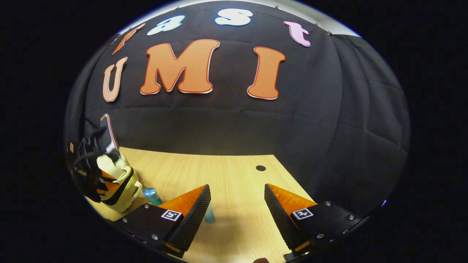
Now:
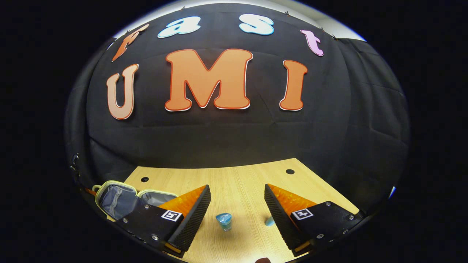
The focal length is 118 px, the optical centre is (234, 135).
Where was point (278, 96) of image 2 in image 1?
[245, 83]
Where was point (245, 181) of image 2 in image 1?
[204, 169]
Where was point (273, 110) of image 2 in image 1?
[240, 97]
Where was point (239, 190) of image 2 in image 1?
[194, 177]
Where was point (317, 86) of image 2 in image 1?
[298, 75]
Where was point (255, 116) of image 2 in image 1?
[219, 102]
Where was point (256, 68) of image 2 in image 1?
[223, 55]
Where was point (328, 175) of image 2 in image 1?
[312, 179]
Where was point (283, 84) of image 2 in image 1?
[253, 70]
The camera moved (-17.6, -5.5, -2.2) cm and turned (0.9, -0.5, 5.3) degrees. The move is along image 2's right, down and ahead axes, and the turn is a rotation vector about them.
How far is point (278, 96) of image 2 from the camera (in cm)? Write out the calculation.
Match in image 1: (245, 83)
Lens distortion: too large to triangulate
Depth ≈ 50.9 cm
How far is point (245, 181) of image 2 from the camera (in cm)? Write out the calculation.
Match in image 1: (204, 169)
Lens distortion: too large to triangulate
Depth ≈ 55.8 cm
